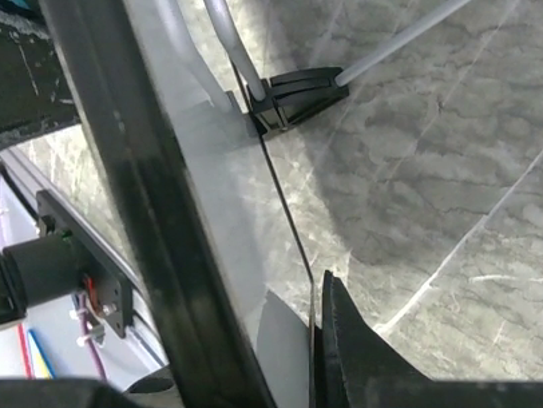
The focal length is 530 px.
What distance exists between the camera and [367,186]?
0.231m

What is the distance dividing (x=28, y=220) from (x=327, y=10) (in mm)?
557

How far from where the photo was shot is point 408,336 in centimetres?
23.3

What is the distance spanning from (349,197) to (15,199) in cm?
58.3

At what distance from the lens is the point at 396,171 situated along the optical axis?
21.7cm

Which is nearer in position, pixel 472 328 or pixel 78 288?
pixel 472 328

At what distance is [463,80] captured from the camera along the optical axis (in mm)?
183

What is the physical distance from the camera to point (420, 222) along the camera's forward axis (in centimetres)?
21.3

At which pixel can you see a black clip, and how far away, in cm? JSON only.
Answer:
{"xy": [294, 98], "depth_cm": 23.2}

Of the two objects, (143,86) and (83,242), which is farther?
(83,242)

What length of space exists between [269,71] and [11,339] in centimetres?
75.8

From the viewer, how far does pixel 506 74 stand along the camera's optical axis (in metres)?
0.170

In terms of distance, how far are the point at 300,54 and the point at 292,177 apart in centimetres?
6.1

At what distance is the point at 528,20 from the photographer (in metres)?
0.161

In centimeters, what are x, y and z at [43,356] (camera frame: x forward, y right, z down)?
(83.6, -34.9, 23.6)

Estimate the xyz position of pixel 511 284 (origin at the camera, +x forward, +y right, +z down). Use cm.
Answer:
(18.6, 8.9, 3.0)

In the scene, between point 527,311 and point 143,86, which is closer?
point 143,86

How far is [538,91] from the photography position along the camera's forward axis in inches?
6.42
